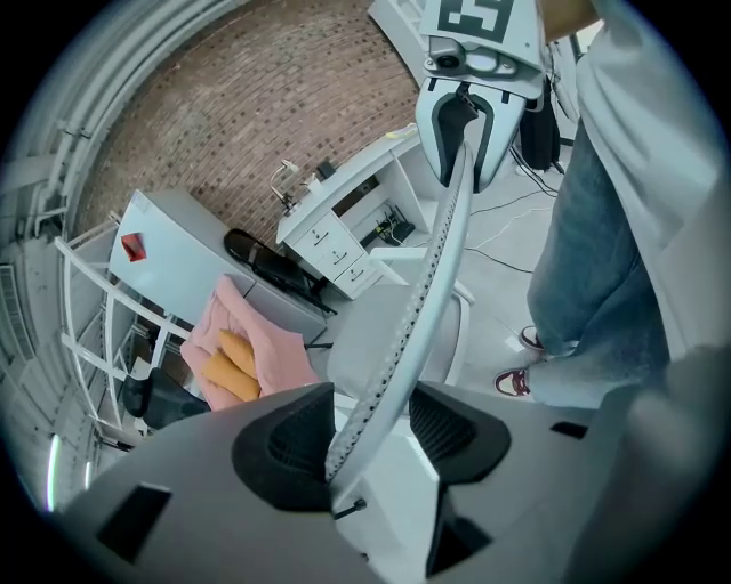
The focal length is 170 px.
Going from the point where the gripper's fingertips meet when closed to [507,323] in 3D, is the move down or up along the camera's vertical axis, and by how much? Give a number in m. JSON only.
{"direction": "down", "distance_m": 0.097}

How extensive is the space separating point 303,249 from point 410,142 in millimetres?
940

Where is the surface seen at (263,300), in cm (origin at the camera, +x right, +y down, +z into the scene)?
(-66.7, 4.4, 98.5)

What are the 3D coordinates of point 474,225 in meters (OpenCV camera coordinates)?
(0.779, -0.509, 1.121)

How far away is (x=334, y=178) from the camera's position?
1.048 m

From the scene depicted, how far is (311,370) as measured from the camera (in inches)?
34.01

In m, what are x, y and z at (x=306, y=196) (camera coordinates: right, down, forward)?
(-0.485, -0.750, 1.189)

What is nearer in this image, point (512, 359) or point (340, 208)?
point (512, 359)

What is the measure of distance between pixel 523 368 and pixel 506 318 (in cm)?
26.6

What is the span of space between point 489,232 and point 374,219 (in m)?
1.019

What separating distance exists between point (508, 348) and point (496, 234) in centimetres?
76.7

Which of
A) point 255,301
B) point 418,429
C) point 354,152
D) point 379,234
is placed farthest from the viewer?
point 379,234

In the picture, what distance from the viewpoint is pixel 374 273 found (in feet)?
4.364

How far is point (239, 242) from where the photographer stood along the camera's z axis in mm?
967

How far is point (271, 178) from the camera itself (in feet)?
3.567

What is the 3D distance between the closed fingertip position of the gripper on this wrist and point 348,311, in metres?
1.305

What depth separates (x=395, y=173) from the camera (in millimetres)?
1039

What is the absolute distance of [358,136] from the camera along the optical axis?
1.150m

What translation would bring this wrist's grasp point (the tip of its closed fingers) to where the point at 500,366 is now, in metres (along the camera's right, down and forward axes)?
(0.602, 0.288, 0.546)

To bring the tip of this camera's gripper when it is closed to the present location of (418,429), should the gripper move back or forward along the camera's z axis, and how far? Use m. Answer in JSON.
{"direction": "back", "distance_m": 0.030}

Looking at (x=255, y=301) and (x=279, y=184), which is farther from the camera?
(x=279, y=184)

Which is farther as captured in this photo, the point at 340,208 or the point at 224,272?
the point at 340,208

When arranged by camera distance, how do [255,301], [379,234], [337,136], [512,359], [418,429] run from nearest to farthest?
[418,429] → [512,359] → [255,301] → [337,136] → [379,234]

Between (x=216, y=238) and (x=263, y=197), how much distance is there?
0.541 metres

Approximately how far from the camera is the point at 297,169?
3.363 feet

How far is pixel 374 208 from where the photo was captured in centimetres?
146.6

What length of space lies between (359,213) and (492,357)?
1432 mm
